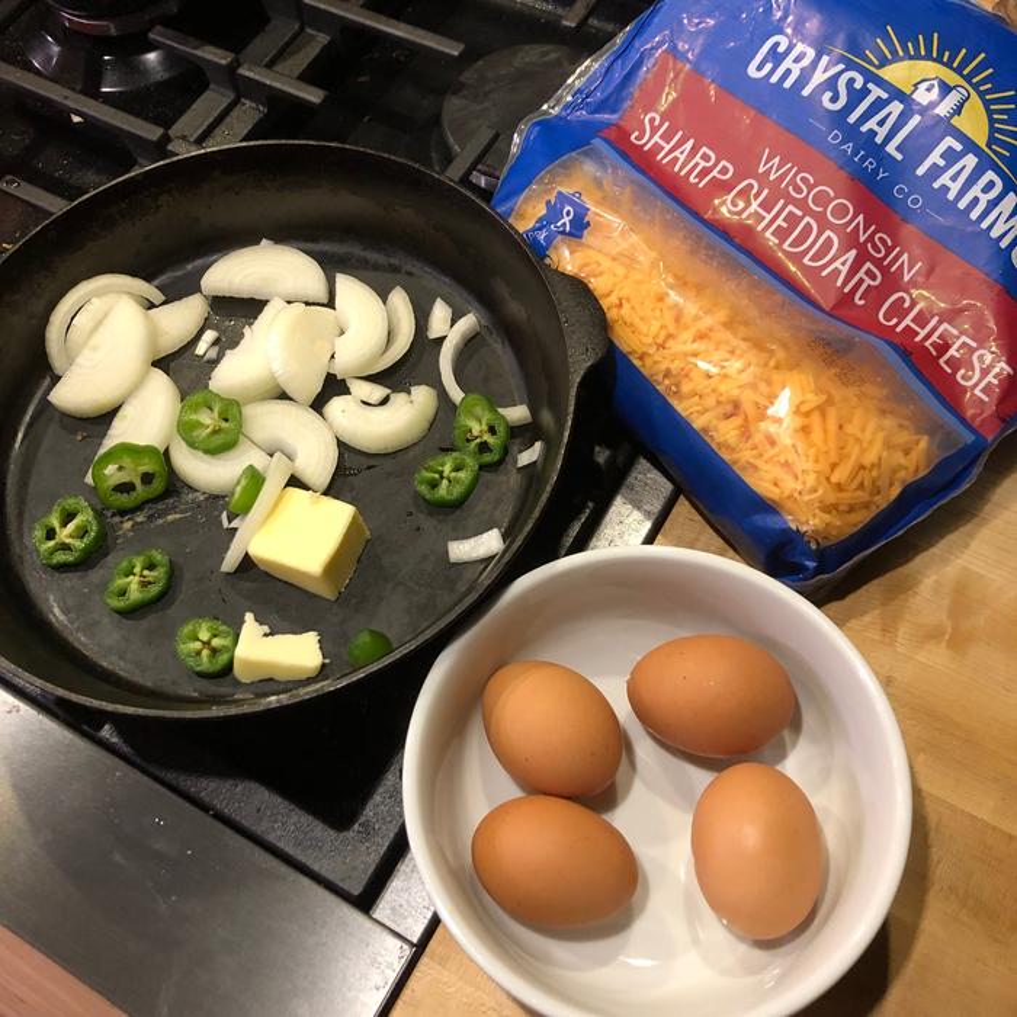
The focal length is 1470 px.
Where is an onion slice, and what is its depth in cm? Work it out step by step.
Position in the image: (268, 275)
Edge pixels: (205, 272), (327, 279)
Span in pixels = sqrt((327 - 205)^2 + (279 - 272)^2) = 122 px
Physical span ≈ 5.4 cm
Depth = focal length * physical span / span in pixels = 1470 * 5.4 / 122 = 65.1 cm
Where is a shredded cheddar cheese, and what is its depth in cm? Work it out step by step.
Position in the image: (740, 359)
Edge pixels: (545, 176), (891, 499)
Span in pixels = sqrt((891 - 545)^2 + (499 - 176)^2) = 473 px
Physical span ≈ 18.8 cm
Depth = focal length * physical span / span in pixels = 1470 * 18.8 / 473 = 58.4 cm
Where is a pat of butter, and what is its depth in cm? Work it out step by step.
Position in the image: (310, 542)
Edge pixels: (256, 533), (362, 549)
Span in pixels = sqrt((362 - 256)^2 + (549 - 533)^2) = 107 px
Physical span ≈ 4.2 cm
Depth = focal length * physical span / span in pixels = 1470 * 4.2 / 107 = 57.7 cm
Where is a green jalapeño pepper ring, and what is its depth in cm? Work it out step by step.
Position in the image: (130, 475)
Edge pixels: (95, 484), (164, 464)
Span in pixels = sqrt((164 - 95)^2 + (484 - 464)^2) = 72 px
Physical span ≈ 3.0 cm
Depth = focal length * physical span / span in pixels = 1470 * 3.0 / 72 = 61.2 cm
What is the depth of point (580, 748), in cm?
51.0
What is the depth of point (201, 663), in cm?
57.3
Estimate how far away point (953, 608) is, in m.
0.59
